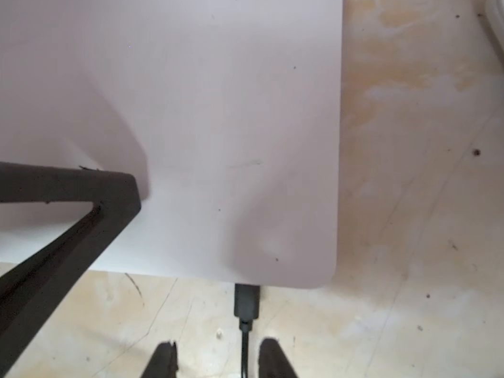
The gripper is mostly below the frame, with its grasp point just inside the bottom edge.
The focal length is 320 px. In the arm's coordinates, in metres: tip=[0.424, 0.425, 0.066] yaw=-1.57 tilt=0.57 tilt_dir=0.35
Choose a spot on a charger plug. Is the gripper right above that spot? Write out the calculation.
Charger plug: pixel (247, 302)
Going straight down, the gripper lands at: (235, 322)
Gap right in the picture ≈ 0.005 m
Gap up in the picture ≈ 0.008 m
Picture right, in the arm's axes = (cos(yaw), sin(yaw)) = (cos(-1.57), sin(-1.57)) = (0.001, -1.000)
Picture up, in the arm's axes = (-sin(yaw), cos(yaw)) = (1.000, 0.001)
Move = gap right × picture right + gap up × picture up = 0.005 × (0.001, -1.000) + 0.008 × (1.000, 0.001) = (0.008, -0.005) m
New position = tip + move = (0.424, 0.425) + (0.008, -0.005) = (0.432, 0.420) m
Length of the move = √(0.008² + (-0.005)²) = 0.009 m
Lined up (within 0.02 m)? 0.009 < 0.02, so yes
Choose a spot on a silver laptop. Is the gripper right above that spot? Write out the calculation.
Silver laptop: pixel (124, 94)
Going straight down, the gripper lands at: (235, 322)
Gap right in the picture ≈ -0.048 m
Gap up in the picture ≈ 0.090 m
Picture right, in the arm's axes = (cos(yaw), sin(yaw)) = (cos(-1.57), sin(-1.57)) = (0.001, -1.000)
Picture up, in the arm's axes = (-sin(yaw), cos(yaw)) = (1.000, 0.001)
Move = gap right × picture right + gap up × picture up = -0.048 × (0.001, -1.000) + 0.090 × (1.000, 0.001) = (0.090, 0.048) m
New position = tip + move = (0.424, 0.425) + (0.090, 0.048) = (0.514, 0.473) m
Length of the move = √(0.090² + 0.048²) = 0.102 m
Lined up (within 0.02 m)? 0.102 ≥ 0.02, so no
